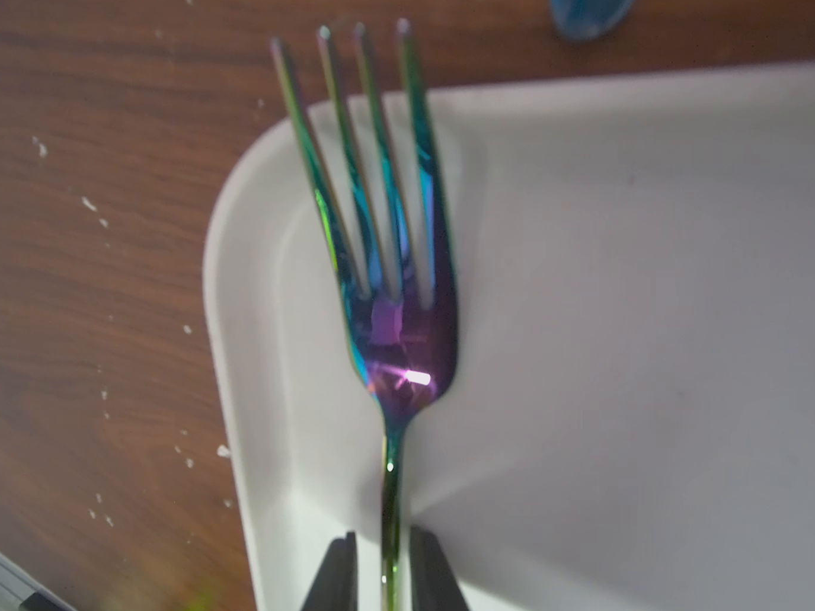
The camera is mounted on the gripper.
Input: Should the end effector go left or right so it's aligned with the white tray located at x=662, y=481? Reply in plain English.
Output: Right, I think.
Input: Before grasping the fork, what lateral and vertical alignment move is needed? Give it in centimeters. Reply in plain English.
Output: 0.6 centimeters right and 5.5 centimeters up to line up with the fork.
Input: If I'm looking through this camera, how far away is the white tray? Give it in centimeters. Reply in plain English.
Output: Roughly 6.8 centimeters.
Input: What up/down adjustment of the end effector, in its own frame, centers it on the white tray? Give it in centimeters. Reply in plain English.
Output: Offset is 3.6 centimeters up.
